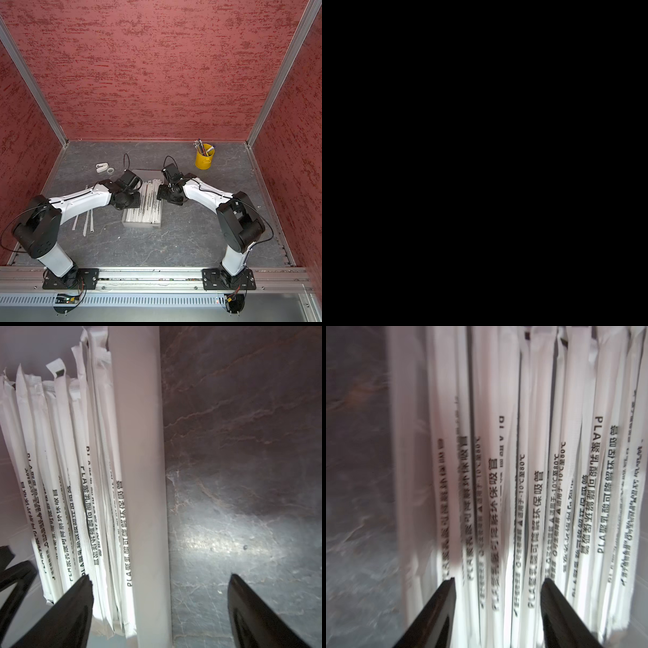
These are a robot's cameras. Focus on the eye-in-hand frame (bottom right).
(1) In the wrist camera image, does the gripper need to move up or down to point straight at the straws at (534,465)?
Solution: Up.
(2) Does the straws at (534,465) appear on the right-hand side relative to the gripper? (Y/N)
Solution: Y.
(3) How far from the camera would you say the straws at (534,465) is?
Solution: 117 mm.
